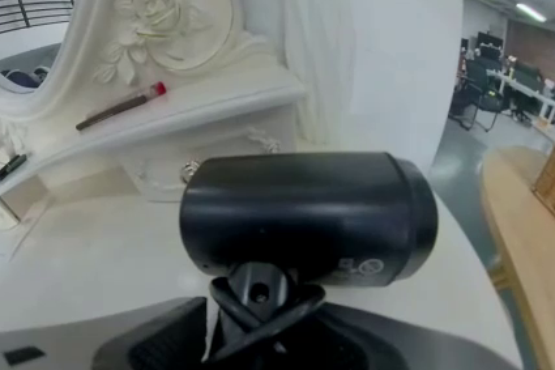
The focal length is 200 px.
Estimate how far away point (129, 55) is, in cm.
19.5
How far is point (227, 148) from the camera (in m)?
0.155
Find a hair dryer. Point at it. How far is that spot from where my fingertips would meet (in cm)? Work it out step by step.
Where the fingertips would meet: at (240, 290), depth: about 10.7 cm
Hair dryer: at (308, 217), depth: about 8.2 cm
Ahead = object depth - fingertip depth = 8.2 - 10.7 = -2.5 cm
Right of the fingertips: about 3.1 cm
Down from the fingertips: about -4.5 cm
Distance = sqrt(ahead^2 + right^2 + down^2) = sqrt((-2.5)^2 + 3.1^2 + (-4.5)^2) = 6.0 cm
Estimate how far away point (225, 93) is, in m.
0.142
